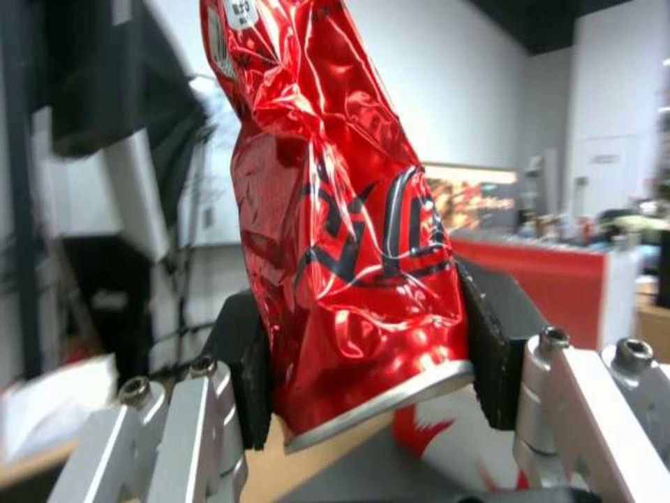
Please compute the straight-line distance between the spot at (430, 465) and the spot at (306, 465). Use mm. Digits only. 163
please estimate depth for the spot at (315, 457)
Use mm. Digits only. 416
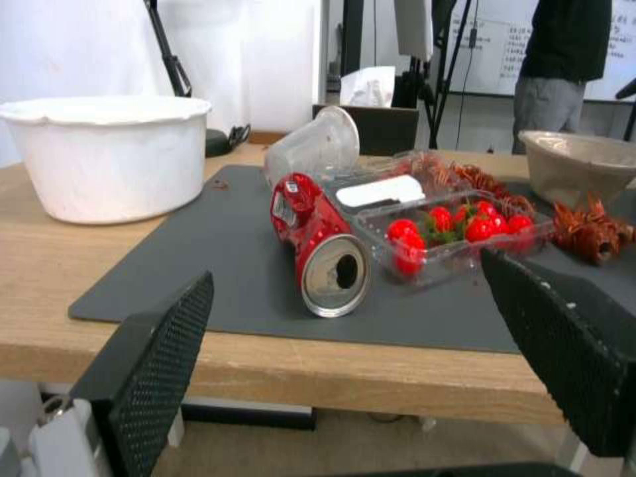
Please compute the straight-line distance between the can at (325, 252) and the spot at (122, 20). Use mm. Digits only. 818
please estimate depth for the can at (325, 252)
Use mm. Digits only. 228
